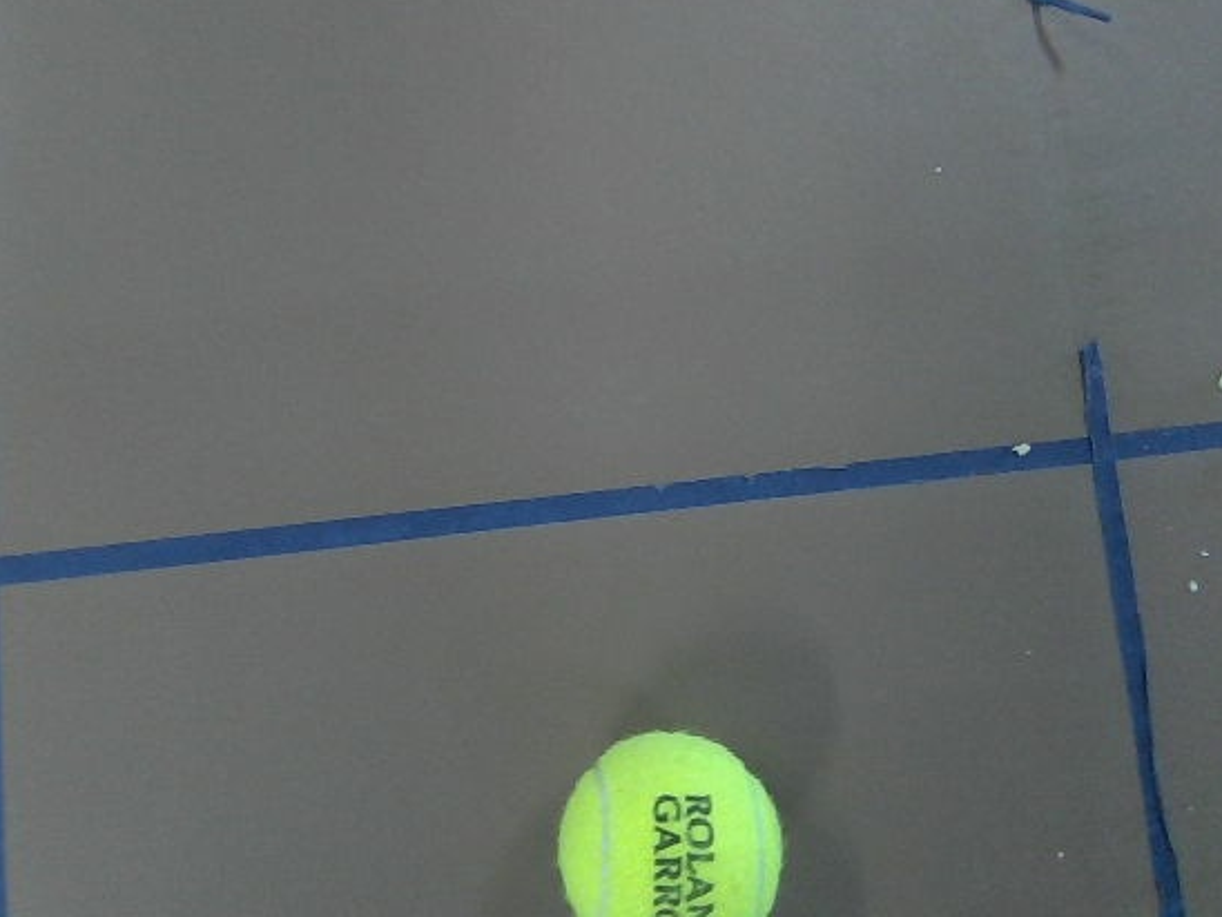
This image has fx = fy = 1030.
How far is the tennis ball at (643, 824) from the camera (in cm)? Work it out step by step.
Actual size ~ 6.7 cm
Edge pixels: (560, 824), (779, 824)
Apparent size = 779 - 560 = 219 px
Distance from the camera = focal length * actual size / apparent size = 1030 * 6.7 / 219 = 31.5 cm
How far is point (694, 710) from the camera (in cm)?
36.6
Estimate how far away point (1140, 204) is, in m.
0.40
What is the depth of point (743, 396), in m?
0.38
